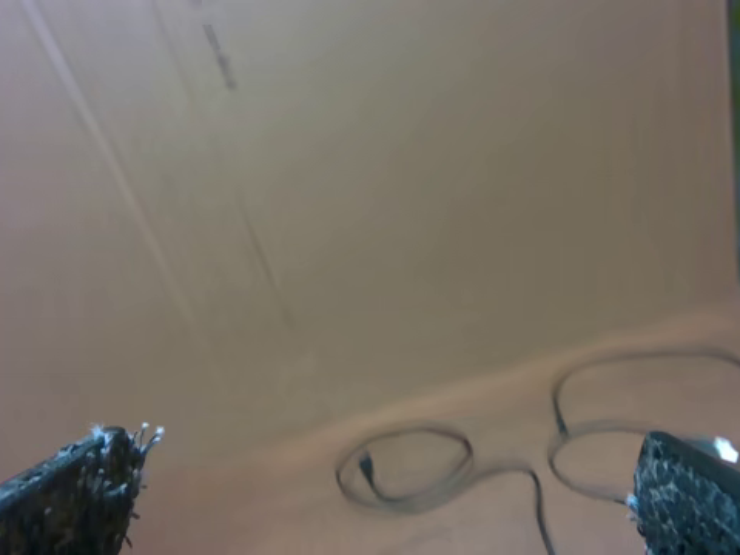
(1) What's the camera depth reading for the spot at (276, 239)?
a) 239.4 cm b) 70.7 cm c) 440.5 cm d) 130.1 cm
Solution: b
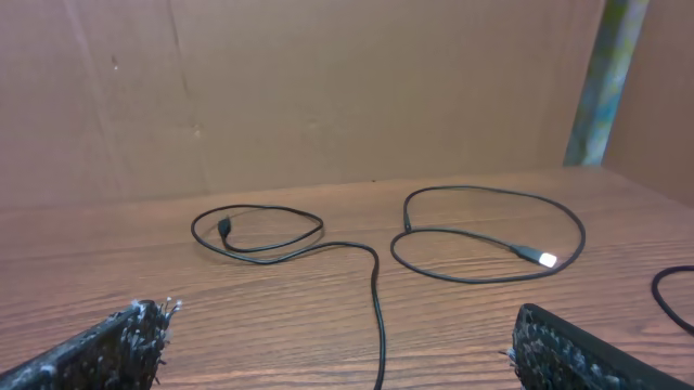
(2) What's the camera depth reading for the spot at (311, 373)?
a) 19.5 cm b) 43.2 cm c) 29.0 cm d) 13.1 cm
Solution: c
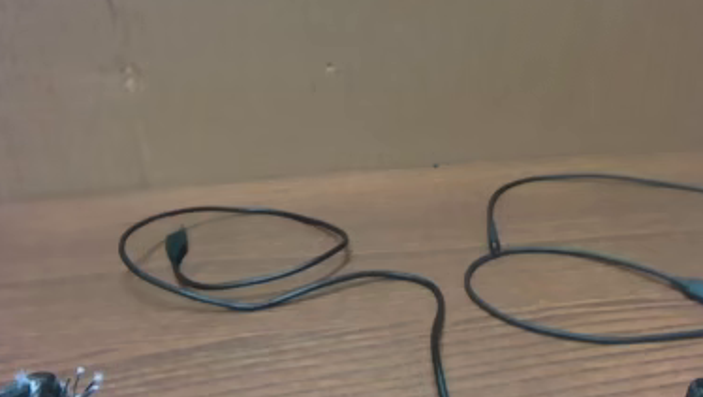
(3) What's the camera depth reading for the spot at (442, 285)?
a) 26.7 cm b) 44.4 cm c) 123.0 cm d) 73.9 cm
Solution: b
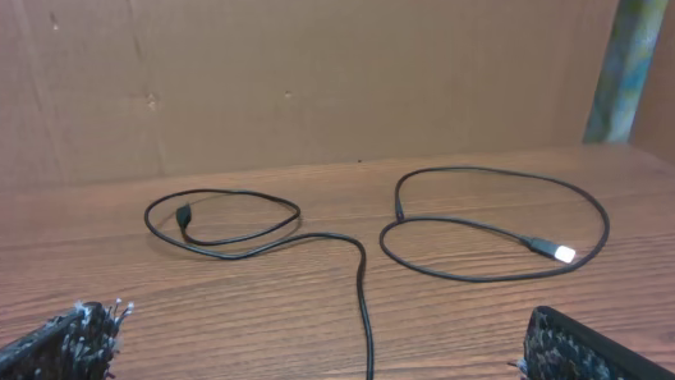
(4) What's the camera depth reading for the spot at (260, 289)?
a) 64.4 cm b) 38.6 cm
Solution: b
